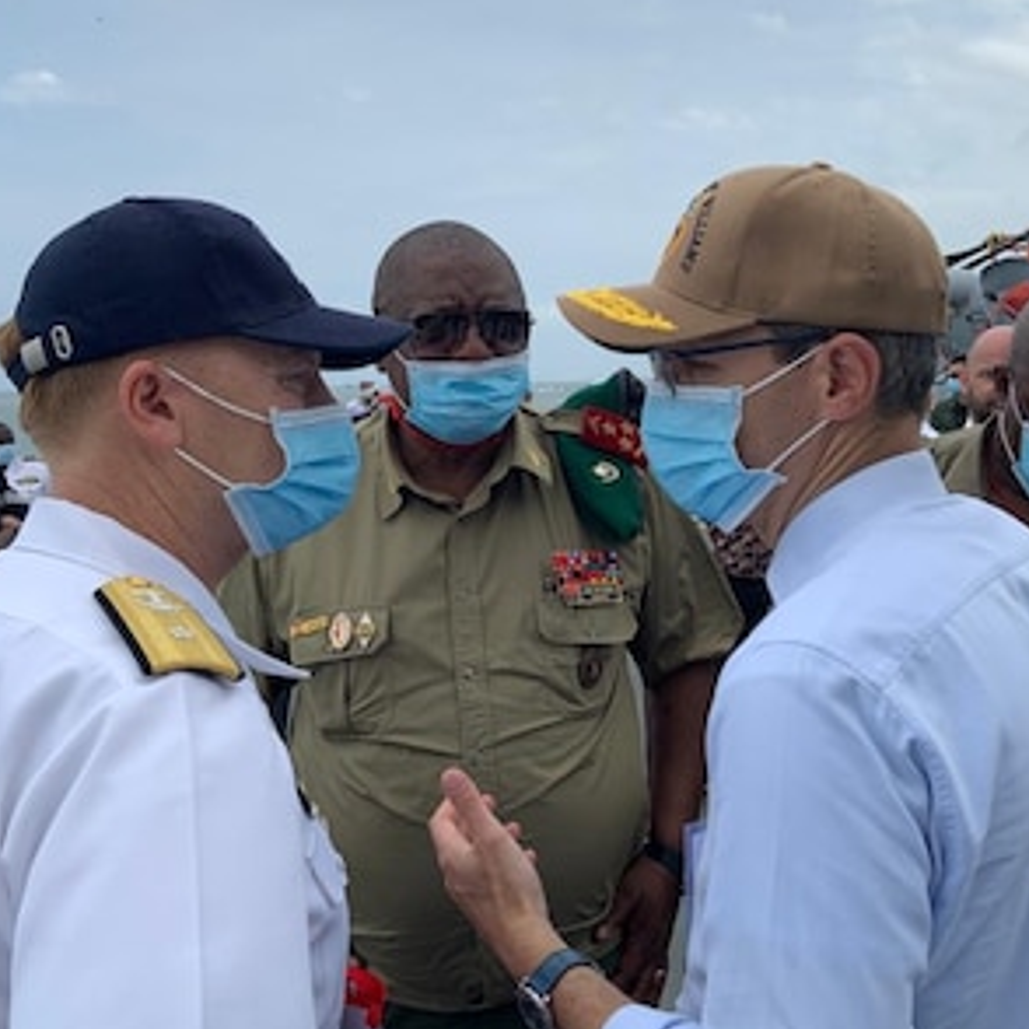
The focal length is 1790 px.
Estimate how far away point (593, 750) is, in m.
1.825
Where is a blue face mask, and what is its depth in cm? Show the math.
Position in the image: (299, 477)
Edge pixels: (278, 411), (299, 537)
Apparent span = √((299 - 278)² + (537 - 411)²) = 128 px
True span ≈ 9.4 cm
Distance = focal length · true span / apparent span = 1790 · 9.4 / 128 = 131.5 cm
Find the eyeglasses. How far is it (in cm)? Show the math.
Position in the image: (726, 348)
Edge pixels: (652, 365), (831, 334)
Apparent span = √((831 - 652)² + (365 - 334)²) = 182 px
True span ≈ 13.4 cm
Distance = focal length · true span / apparent span = 1790 · 13.4 / 182 = 131.8 cm
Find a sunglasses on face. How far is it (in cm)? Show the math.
Position in the image: (463, 320)
Edge pixels: (411, 337), (530, 327)
Apparent span = √((530 - 411)² + (337 - 327)²) = 119 px
True span ≈ 12.7 cm
Distance = focal length · true span / apparent span = 1790 · 12.7 / 119 = 191.0 cm
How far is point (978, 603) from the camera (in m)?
1.106
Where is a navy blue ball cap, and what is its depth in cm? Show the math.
Position in the image: (176, 292)
Edge pixels: (26, 281), (407, 327)
Apparent span = √((407 - 26)² + (327 - 281)²) = 384 px
True span ≈ 25.1 cm
Distance = focal length · true span / apparent span = 1790 · 25.1 / 384 = 117.0 cm
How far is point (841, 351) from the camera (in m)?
1.222
